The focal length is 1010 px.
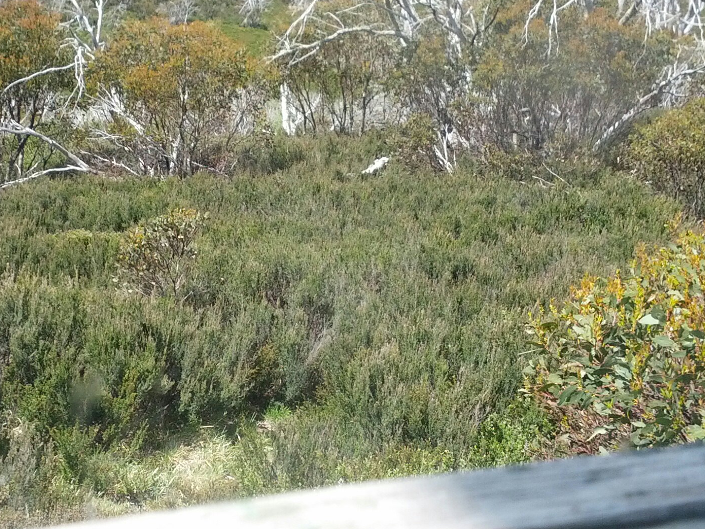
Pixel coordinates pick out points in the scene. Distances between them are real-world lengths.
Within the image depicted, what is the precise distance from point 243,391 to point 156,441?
1.66 ft

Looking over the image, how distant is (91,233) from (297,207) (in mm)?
1823

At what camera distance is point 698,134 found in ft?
27.5

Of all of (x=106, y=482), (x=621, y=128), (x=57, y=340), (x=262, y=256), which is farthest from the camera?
(x=621, y=128)

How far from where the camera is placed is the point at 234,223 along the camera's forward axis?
7.70m

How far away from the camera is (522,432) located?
4.30 m

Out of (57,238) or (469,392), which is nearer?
(469,392)

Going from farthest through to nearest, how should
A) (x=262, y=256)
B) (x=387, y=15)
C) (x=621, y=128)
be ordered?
1. (x=387, y=15)
2. (x=621, y=128)
3. (x=262, y=256)

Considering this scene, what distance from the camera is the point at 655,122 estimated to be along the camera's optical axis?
8835mm

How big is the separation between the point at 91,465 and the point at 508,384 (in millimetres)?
1916

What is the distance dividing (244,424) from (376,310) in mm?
1224

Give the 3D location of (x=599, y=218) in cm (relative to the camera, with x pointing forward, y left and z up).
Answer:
(790, -190, 36)

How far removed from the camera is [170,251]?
21.5 feet

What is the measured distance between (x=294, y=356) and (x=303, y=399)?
8.6 inches

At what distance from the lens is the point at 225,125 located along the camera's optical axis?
11187 mm

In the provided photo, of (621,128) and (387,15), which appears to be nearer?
(621,128)

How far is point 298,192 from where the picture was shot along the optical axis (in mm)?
9020

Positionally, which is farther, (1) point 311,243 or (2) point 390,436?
(1) point 311,243

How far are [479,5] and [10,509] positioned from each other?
9602 mm

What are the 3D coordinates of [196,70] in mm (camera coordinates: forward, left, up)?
(10622, 1678, 2086)

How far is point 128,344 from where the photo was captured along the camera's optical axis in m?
4.91

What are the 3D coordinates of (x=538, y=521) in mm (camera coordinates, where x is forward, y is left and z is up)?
(697, -122, -170)

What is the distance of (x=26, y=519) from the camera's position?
345 cm
